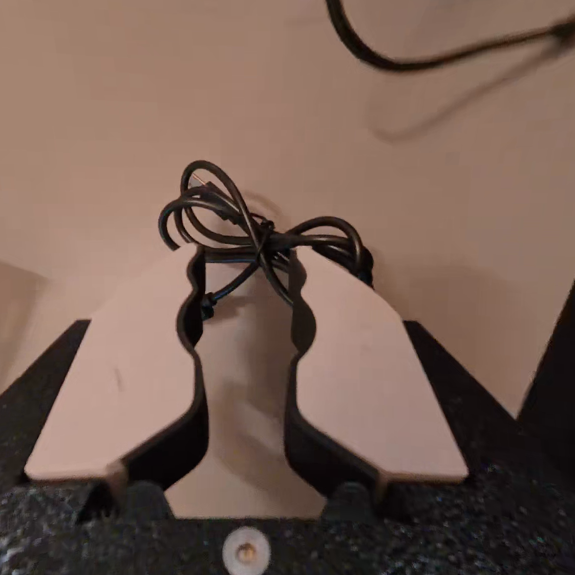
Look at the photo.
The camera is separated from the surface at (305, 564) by 4.9 cm.
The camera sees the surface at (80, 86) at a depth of 19.8 cm.
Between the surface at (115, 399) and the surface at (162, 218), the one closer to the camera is the surface at (115, 399).
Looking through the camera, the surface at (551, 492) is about 6.4 cm away.
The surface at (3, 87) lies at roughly 19.7 cm from the camera.
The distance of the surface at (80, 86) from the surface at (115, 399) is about 19.8 cm.
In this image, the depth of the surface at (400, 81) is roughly 20.3 cm.
